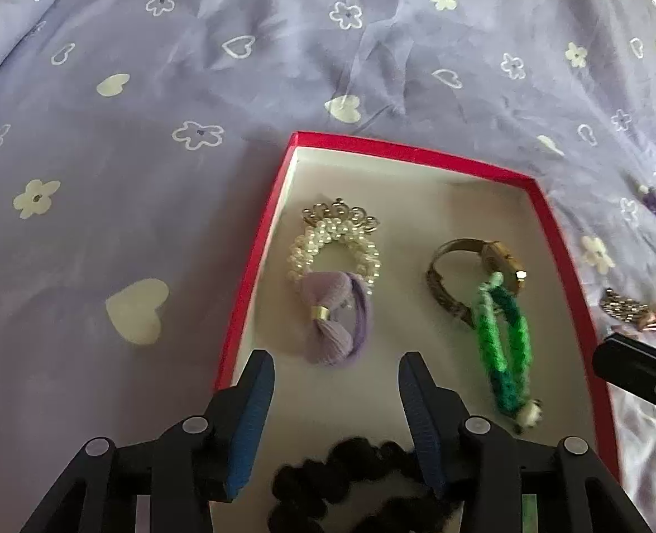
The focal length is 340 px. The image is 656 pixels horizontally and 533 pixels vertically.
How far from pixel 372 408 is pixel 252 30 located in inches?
15.28

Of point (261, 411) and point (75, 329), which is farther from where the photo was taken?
point (75, 329)

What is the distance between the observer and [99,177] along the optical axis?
21.1cm

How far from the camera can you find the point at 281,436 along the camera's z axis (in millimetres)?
145

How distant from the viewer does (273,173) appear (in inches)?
9.53

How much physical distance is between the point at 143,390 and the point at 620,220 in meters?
0.465

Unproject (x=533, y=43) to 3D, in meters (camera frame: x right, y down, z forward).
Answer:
(0.304, -0.336, 0.365)

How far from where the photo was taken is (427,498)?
0.122 meters

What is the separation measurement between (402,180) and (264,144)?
113 millimetres

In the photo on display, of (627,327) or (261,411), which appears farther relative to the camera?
(627,327)

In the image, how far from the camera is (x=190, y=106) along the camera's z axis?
26.9 cm

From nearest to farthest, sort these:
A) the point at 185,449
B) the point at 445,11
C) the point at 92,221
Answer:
the point at 185,449 → the point at 92,221 → the point at 445,11

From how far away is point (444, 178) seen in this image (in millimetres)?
267

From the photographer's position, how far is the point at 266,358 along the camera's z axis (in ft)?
0.363

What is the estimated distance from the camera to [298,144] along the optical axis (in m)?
0.257

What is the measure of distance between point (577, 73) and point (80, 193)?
2.143ft

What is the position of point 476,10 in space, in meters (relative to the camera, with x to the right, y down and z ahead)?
(0.203, -0.356, 0.347)

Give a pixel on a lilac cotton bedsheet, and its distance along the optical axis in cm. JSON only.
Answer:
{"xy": [252, 90], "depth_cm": 29.6}
